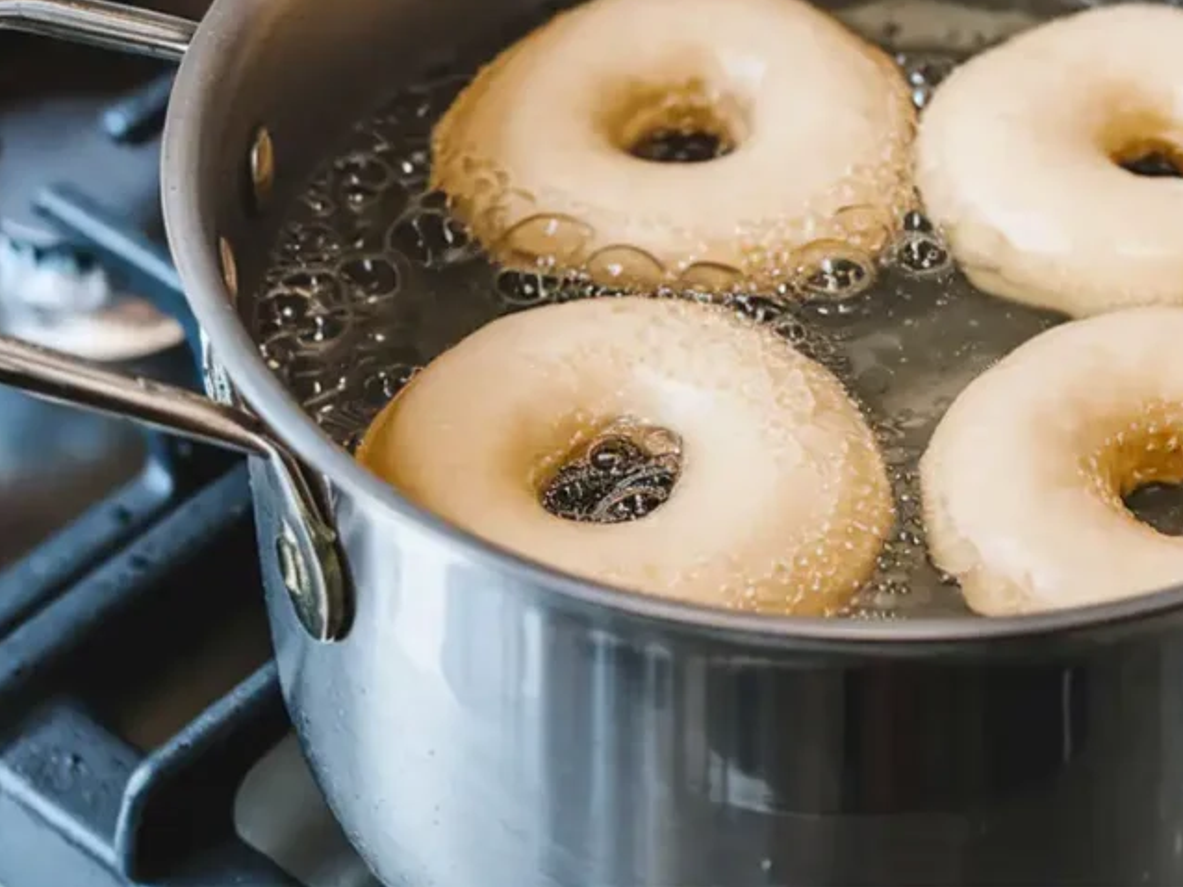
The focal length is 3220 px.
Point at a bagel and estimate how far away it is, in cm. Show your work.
Position in the image: (659, 396)
Edge pixels: (394, 399), (890, 505)
Size in the image = sqrt((890 - 394)^2 + (505 - 399)^2) = 507 px
True size ≈ 9.1 cm
Distance from the camera = focal length * true size / size in the image = 3220 * 9.1 / 507 = 57.8 cm
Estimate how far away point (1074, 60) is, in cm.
65.7
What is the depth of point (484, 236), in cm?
63.8
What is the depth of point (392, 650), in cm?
50.8
